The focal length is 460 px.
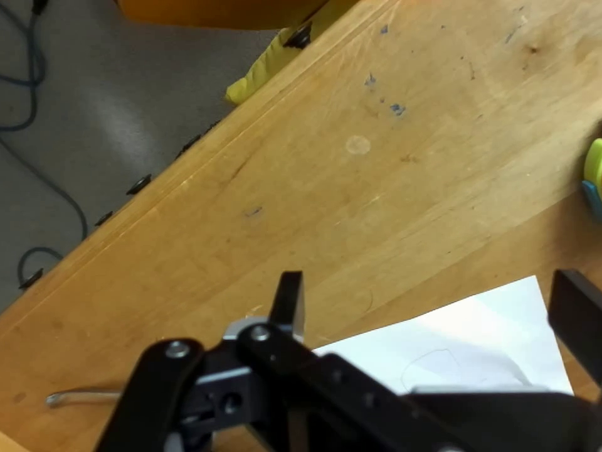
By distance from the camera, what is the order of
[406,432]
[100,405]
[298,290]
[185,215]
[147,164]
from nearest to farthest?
[406,432]
[298,290]
[185,215]
[100,405]
[147,164]

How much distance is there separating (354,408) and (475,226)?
0.281 meters

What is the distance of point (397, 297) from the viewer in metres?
0.371

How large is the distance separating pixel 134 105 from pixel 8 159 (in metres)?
0.363

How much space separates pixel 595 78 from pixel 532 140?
5.2 cm

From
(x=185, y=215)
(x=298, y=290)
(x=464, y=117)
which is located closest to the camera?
(x=298, y=290)

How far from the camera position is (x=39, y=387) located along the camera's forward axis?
47.3 centimetres

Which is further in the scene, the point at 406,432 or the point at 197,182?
the point at 197,182

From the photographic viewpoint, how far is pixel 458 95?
0.968 feet

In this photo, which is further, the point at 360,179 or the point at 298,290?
the point at 360,179

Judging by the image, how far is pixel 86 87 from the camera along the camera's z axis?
1.111m

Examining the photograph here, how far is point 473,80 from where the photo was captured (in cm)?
29.0

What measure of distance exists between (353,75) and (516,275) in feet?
0.655

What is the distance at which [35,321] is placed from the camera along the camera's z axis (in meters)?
0.435

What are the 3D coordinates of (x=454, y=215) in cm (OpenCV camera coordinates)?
(11.4, -0.8, 33.2)

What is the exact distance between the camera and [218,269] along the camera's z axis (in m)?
0.379

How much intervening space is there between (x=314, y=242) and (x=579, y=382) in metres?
0.272

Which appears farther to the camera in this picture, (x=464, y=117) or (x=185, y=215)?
(x=185, y=215)

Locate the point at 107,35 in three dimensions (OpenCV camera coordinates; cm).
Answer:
(-42.0, -41.7, 105.6)

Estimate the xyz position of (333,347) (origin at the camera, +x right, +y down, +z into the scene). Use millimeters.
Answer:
(29, 107, 403)

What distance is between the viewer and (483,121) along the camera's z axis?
0.301 m

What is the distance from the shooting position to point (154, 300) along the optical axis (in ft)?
1.322

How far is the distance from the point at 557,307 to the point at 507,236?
20.1cm
